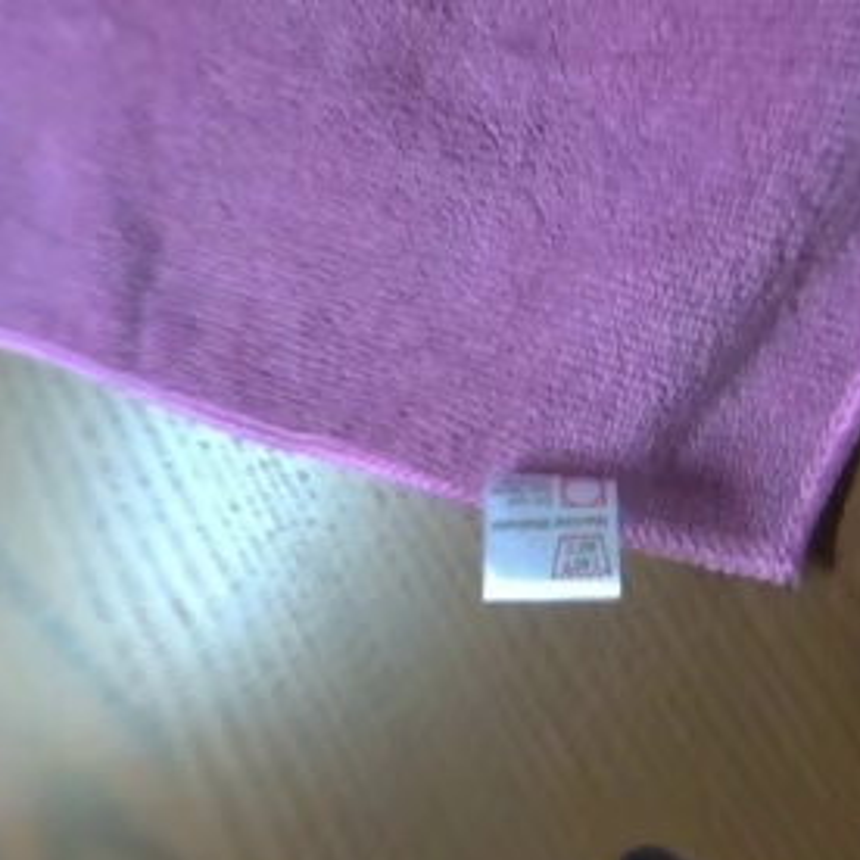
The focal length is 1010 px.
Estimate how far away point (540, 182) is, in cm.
17.5
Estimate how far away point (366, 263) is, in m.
0.193
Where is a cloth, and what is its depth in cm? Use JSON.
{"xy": [472, 238], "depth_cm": 18.3}
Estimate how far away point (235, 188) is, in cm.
20.2
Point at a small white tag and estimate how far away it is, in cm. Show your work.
Position in the image: (549, 512)
Opposite edges: (487, 537), (618, 537)
Size in the image = 618 - 487 = 131 px
True size: about 2.0 cm
Depth = focal length * true size / size in the image = 1010 * 2.0 / 131 = 15.4 cm
